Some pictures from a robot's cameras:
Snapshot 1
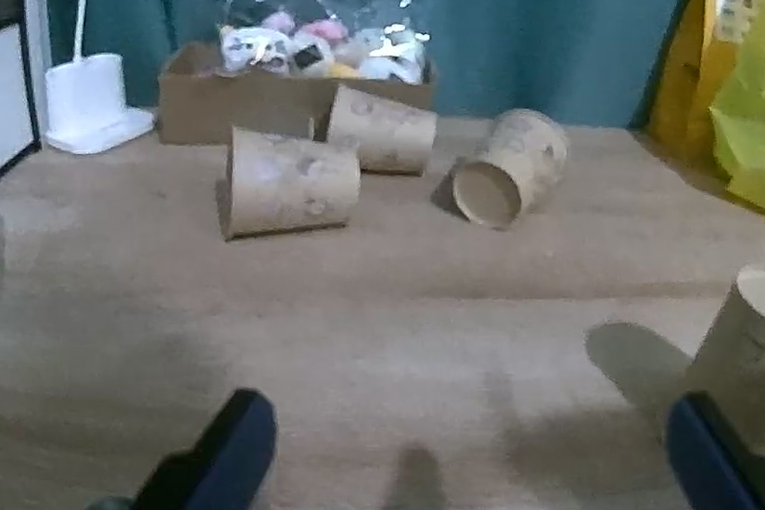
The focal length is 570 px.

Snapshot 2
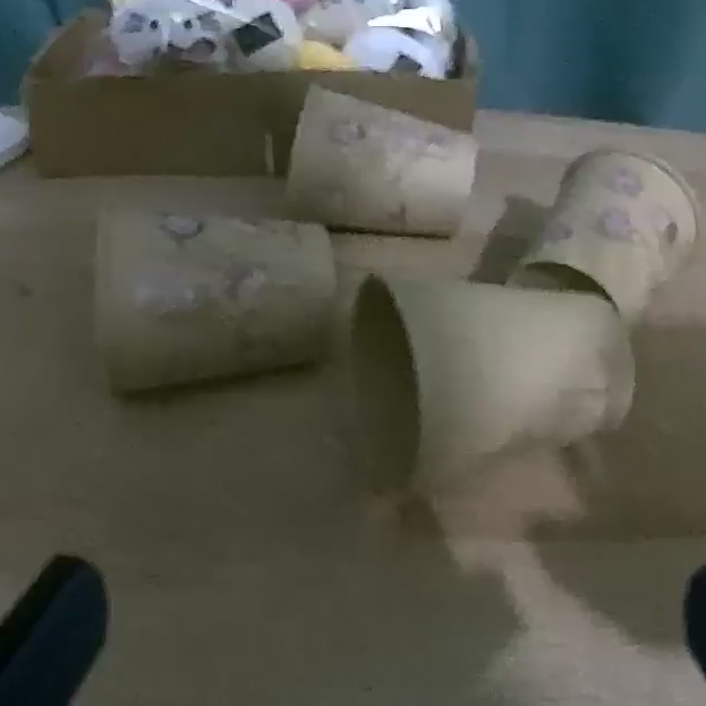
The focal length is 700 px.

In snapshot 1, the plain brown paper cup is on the right.
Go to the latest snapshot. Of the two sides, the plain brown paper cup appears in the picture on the left.
